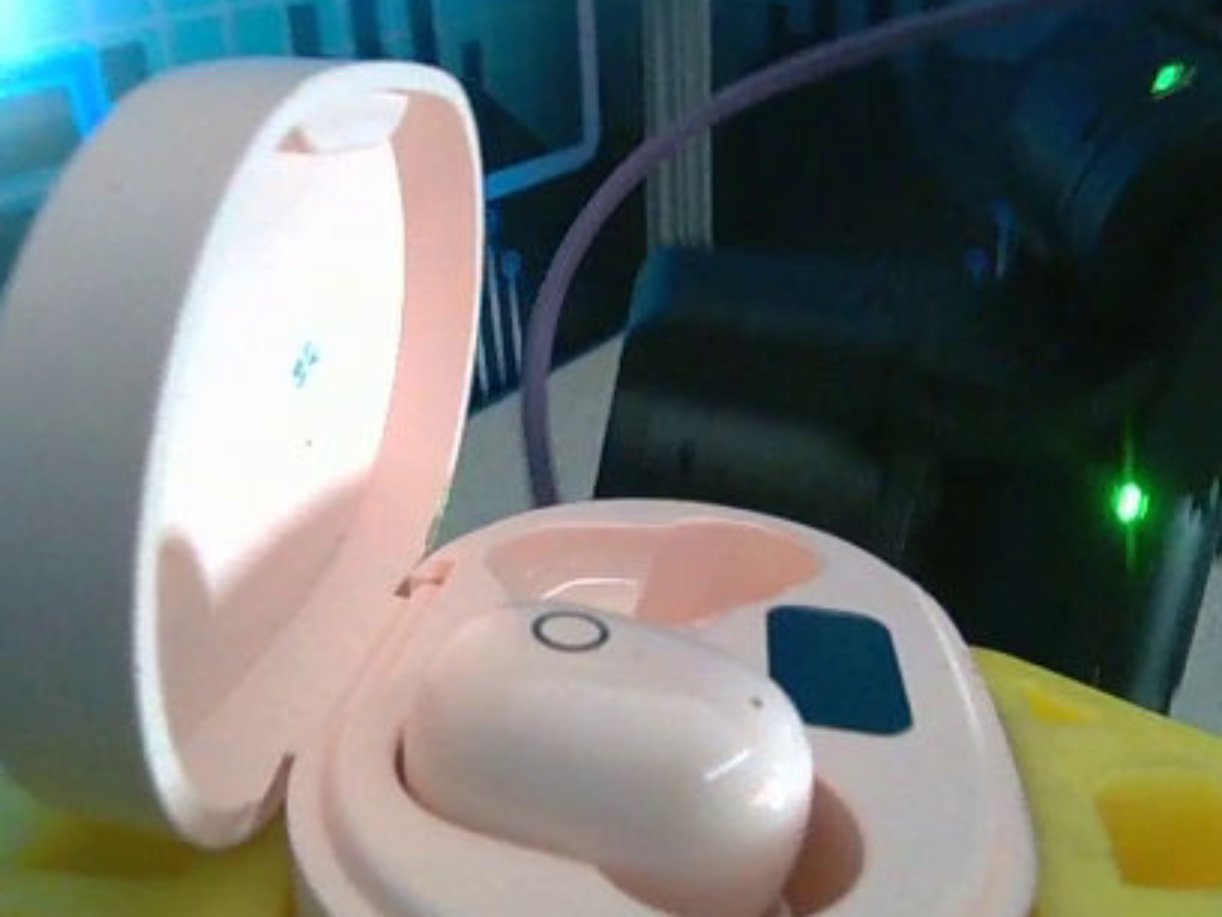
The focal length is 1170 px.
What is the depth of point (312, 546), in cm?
8.1
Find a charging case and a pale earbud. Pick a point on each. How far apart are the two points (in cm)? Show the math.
Charging case: pixel (205, 600), depth: about 6.5 cm
Pale earbud: pixel (603, 741), depth: about 5.7 cm
Gap in the image plane: about 2.3 cm
Depth gap = 6.5 - 5.7 = 0.8 cm
Straight-line distance = sqrt(gap in the image plane^2 + depth gap^2) = sqrt(2.3^2 + 0.8^2) = 2.4 cm
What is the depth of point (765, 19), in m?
0.860
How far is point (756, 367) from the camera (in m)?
0.212
